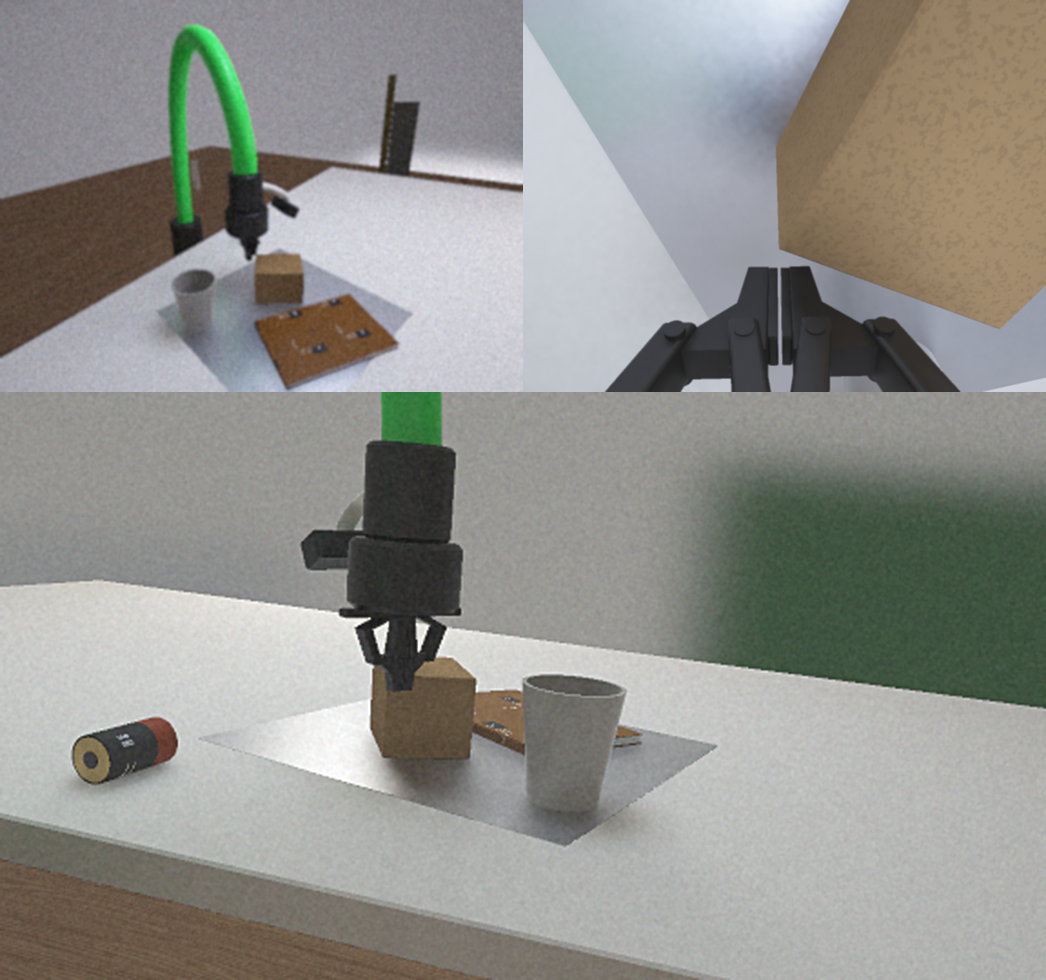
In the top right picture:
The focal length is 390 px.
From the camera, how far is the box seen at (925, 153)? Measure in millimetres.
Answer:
around 83 millimetres
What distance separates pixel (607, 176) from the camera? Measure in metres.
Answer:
around 0.157 metres
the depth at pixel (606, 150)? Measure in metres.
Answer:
around 0.151 metres
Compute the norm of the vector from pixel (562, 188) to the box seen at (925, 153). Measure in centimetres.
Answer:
around 14.3 centimetres
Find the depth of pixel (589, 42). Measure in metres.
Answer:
around 0.131 metres
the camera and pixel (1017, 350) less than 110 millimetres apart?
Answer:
no
